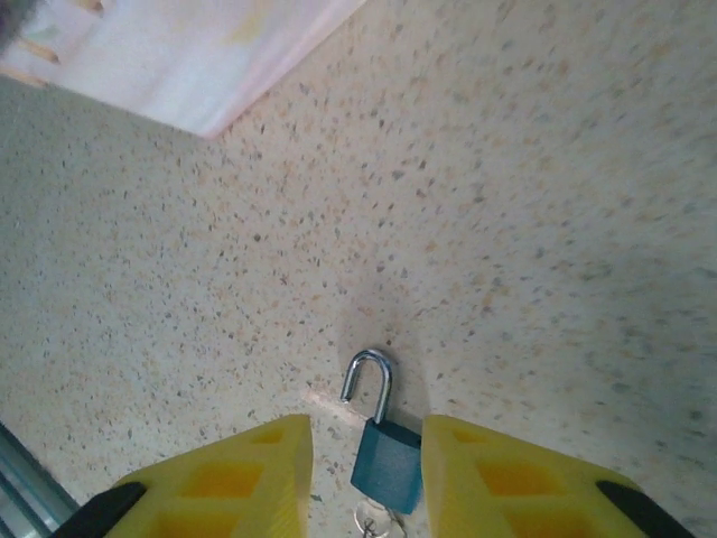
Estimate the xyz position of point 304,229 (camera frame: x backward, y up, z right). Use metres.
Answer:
(-0.181, 0.018, -0.023)

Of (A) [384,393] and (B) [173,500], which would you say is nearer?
(B) [173,500]

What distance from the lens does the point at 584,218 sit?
12.9cm

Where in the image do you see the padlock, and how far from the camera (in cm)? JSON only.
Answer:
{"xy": [389, 460], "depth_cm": 14.8}

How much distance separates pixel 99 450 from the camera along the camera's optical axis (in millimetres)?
252

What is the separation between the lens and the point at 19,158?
312 mm

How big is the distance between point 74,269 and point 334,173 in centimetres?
19.6

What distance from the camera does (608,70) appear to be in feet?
0.42

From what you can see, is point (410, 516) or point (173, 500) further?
point (410, 516)

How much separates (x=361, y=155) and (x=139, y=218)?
140 mm

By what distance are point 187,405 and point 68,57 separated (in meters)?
0.15

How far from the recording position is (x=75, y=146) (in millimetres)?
274

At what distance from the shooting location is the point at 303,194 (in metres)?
0.18

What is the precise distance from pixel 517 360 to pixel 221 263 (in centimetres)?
13.6

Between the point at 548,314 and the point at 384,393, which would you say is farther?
the point at 384,393

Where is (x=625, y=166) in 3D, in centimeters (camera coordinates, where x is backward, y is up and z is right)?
(-12.4, 3.1, 7.6)

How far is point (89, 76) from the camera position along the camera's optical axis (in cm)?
14.9

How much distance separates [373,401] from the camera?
0.16 m

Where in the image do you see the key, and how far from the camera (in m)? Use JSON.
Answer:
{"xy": [375, 521], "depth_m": 0.161}
